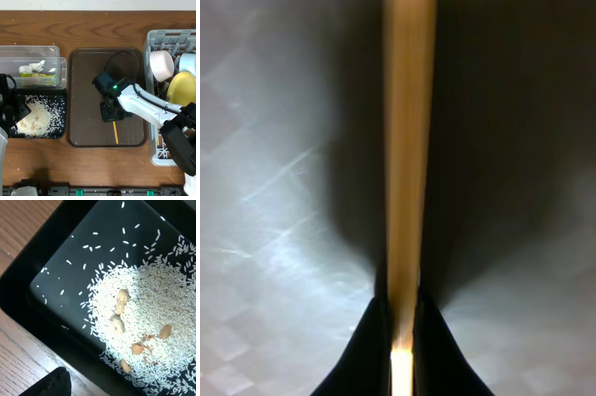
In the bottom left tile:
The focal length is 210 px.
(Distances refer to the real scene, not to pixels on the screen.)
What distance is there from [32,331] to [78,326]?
5.1 centimetres

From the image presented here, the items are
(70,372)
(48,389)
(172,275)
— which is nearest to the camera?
(48,389)

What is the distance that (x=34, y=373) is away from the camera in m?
0.255

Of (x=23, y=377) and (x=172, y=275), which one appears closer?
(x=172, y=275)

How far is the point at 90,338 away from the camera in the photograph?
0.243 m

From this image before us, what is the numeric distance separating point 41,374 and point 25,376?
0.019 m

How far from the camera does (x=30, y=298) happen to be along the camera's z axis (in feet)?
0.819

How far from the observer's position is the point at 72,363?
208mm

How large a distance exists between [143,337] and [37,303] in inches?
4.91

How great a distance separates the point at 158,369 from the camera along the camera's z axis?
23.4cm

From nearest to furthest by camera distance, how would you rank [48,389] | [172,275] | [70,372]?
[48,389]
[172,275]
[70,372]

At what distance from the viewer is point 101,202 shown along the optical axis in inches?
9.30

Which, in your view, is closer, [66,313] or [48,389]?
[48,389]

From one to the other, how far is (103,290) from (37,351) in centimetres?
10.3

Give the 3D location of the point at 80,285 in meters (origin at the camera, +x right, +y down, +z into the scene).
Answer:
(-0.018, -0.014, 0.241)

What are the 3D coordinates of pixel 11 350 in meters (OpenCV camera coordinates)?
(-0.096, 0.060, 0.257)

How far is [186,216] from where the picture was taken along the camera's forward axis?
20.1 cm

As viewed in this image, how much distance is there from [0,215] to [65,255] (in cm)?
8.4

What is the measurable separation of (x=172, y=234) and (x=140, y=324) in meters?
0.107

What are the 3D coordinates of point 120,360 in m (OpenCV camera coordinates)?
(0.026, 0.072, 0.239)

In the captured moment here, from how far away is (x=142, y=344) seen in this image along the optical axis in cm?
23.2

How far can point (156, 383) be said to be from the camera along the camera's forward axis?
0.774ft
